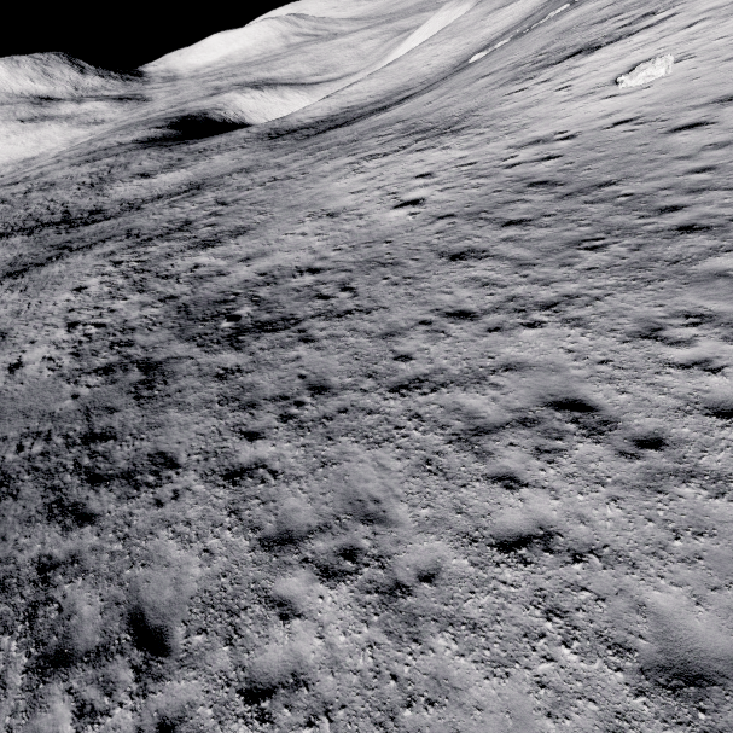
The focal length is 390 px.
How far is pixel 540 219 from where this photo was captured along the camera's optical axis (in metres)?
12.2

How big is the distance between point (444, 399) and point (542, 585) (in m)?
3.86

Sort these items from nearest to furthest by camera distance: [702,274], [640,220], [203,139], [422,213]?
[702,274], [640,220], [422,213], [203,139]

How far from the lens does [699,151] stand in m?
11.5

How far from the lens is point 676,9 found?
2025 centimetres

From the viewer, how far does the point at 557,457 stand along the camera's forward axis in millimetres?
6479

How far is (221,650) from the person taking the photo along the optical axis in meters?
5.90

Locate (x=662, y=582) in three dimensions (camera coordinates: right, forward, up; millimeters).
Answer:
(3765, 4811, -2746)

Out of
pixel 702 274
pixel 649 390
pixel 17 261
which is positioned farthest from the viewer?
pixel 17 261

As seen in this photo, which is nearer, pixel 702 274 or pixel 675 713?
pixel 675 713

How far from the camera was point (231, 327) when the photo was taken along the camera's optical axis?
13.9 metres

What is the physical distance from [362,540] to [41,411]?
12915 mm

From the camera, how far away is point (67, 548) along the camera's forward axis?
8367 millimetres

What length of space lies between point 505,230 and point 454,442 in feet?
27.2

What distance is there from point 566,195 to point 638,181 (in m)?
1.94

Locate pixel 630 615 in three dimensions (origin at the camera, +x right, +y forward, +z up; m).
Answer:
(3.28, 4.68, -3.08)

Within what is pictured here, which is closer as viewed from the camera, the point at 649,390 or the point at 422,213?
the point at 649,390

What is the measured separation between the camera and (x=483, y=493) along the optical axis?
254 inches

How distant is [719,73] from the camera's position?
14.2 meters

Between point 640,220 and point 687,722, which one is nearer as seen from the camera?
point 687,722

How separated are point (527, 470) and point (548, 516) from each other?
84 cm

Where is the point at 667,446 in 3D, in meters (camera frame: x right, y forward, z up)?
(4.76, 6.01, -1.26)

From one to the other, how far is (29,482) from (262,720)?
31.1 ft
